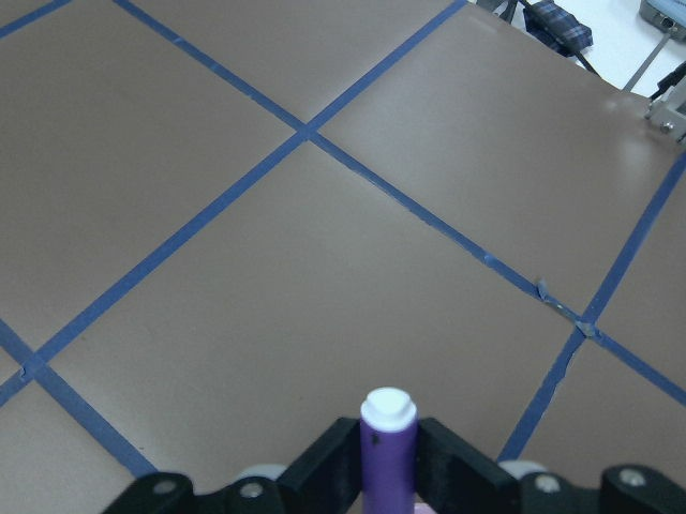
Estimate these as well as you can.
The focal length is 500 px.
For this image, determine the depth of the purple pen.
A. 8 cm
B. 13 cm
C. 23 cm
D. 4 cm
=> B.
